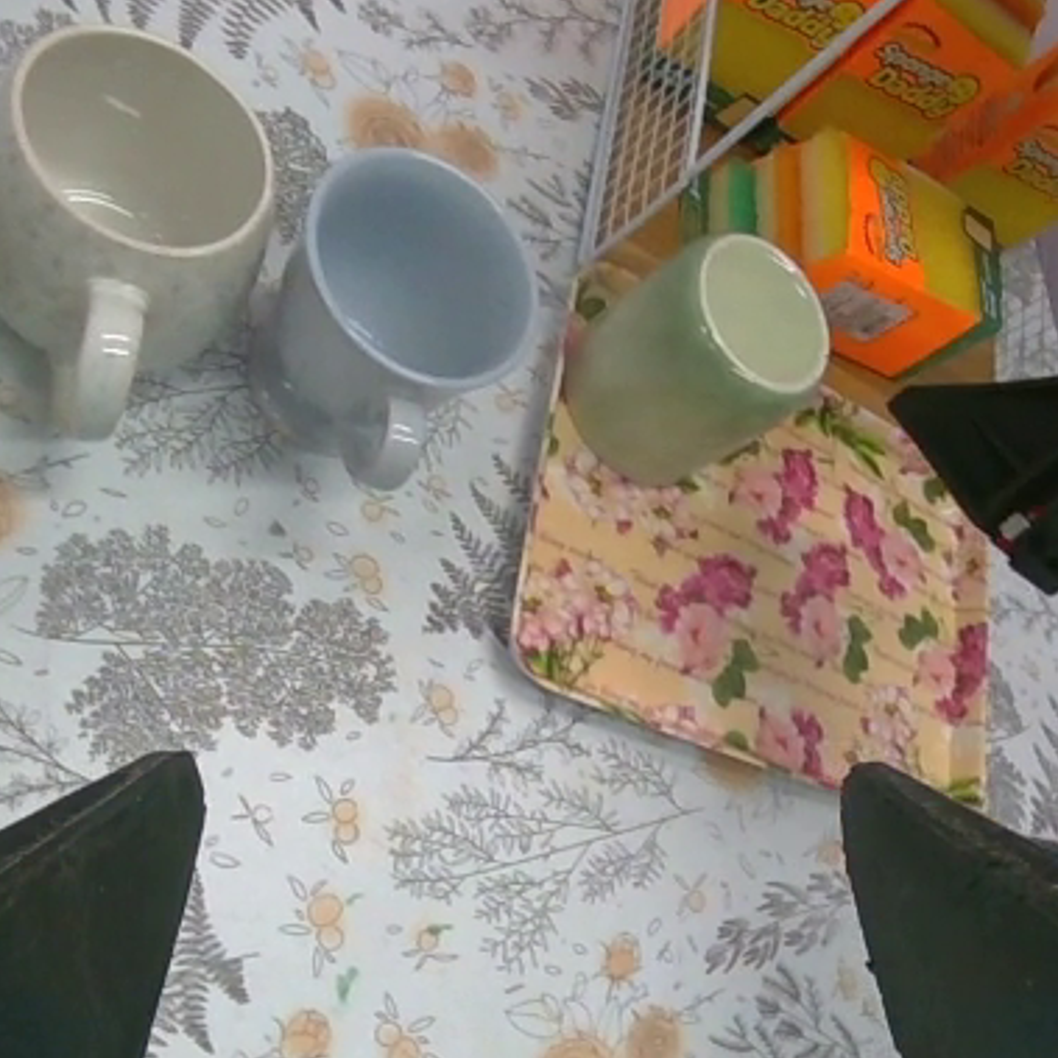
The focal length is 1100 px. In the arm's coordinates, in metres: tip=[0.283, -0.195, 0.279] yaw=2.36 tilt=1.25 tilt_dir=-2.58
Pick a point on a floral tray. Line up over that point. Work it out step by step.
Floral tray: at (783, 609)
Going straight down, the gripper lands at: (89, 902)
Offset right in the picture ≈ 0.307 m
Offset up in the picture ≈ 0.155 m
Picture right, in the arm's axes = (cos(yaw), sin(yaw)) = (cos(2.36), sin(2.36)) = (-0.710, 0.704)
Picture up, in the arm's axes = (-sin(yaw), cos(yaw)) = (-0.704, -0.710)
Move = offset right × picture right + offset up × picture up = 0.307 × (-0.710, 0.704) + 0.155 × (-0.704, -0.710) = (-0.327, 0.106) m
Target = tip + move = (0.283, -0.195) + (-0.327, 0.106) = (-0.044, -0.089) m
Distance to move = √((-0.327)² + 0.106²) = 0.344 m
Lined up already (within 0.02 m)? 0.344 ≥ 0.02, so no
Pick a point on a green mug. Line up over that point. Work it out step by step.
Green mug: at (702, 358)
Going straight down, the gripper lands at: (89, 902)
Offset right in the picture ≈ 0.186 m
Offset up in the picture ≈ 0.214 m
Picture right, in the arm's axes = (cos(yaw), sin(yaw)) = (cos(2.36), sin(2.36)) = (-0.710, 0.704)
Picture up, in the arm's axes = (-sin(yaw), cos(yaw)) = (-0.704, -0.710)
Move = offset right × picture right + offset up × picture up = 0.186 × (-0.710, 0.704) + 0.214 × (-0.704, -0.710) = (-0.283, -0.021) m
Target = tip + move = (0.283, -0.195) + (-0.283, -0.021) = (0.000, -0.216) m
Distance to move = √((-0.283)² + (-0.021)²) = 0.284 m
Lined up already (within 0.02 m)? 0.284 ≥ 0.02, so no
